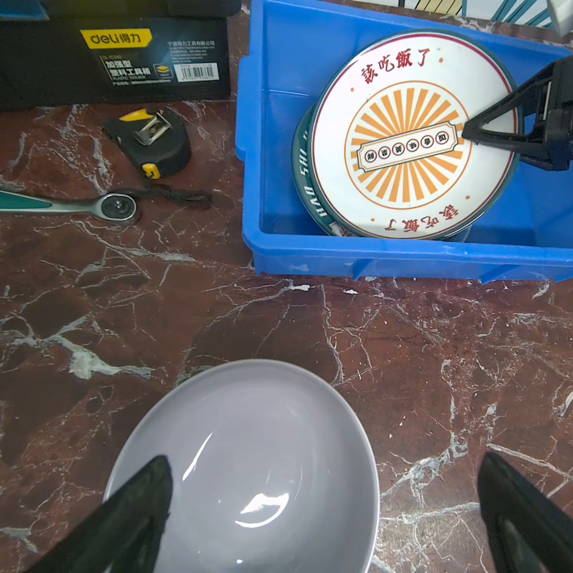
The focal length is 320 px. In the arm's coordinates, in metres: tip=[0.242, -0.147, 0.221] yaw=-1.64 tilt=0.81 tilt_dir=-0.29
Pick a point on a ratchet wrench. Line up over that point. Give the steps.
Ratchet wrench: pixel (44, 204)
Going straight down, the gripper lands at: (270, 422)
Offset right in the picture: about -0.217 m
Offset up in the picture: about 0.181 m
Picture right, in the arm's axes = (cos(yaw), sin(yaw)) = (cos(-1.64), sin(-1.64)) = (-0.069, -0.998)
Picture up, in the arm's axes = (-sin(yaw), cos(yaw)) = (0.998, -0.069)
Move = offset right * picture right + offset up * picture up = -0.217 * (-0.069, -0.998) + 0.181 * (0.998, -0.069) = (0.196, 0.204) m
Target = tip + move = (0.242, -0.147) + (0.196, 0.204) = (0.438, 0.057) m
Distance to move = sqrt(0.196^2 + 0.204^2) = 0.283 m
Lined up to begin with (within 0.02 m)? 0.283 >= 0.02, so no
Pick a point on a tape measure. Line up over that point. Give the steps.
Tape measure: pixel (149, 144)
Going straight down, the gripper lands at: (270, 422)
Offset right in the picture: about -0.128 m
Offset up in the picture: about 0.238 m
Picture right, in the arm's axes = (cos(yaw), sin(yaw)) = (cos(-1.64), sin(-1.64)) = (-0.069, -0.998)
Picture up, in the arm's axes = (-sin(yaw), cos(yaw)) = (0.998, -0.069)
Move = offset right * picture right + offset up * picture up = -0.128 * (-0.069, -0.998) + 0.238 * (0.998, -0.069) = (0.246, 0.111) m
Target = tip + move = (0.242, -0.147) + (0.246, 0.111) = (0.488, -0.036) m
Distance to move = sqrt(0.246^2 + 0.111^2) = 0.270 m
Lined up to begin with (within 0.02 m)? 0.270 >= 0.02, so no
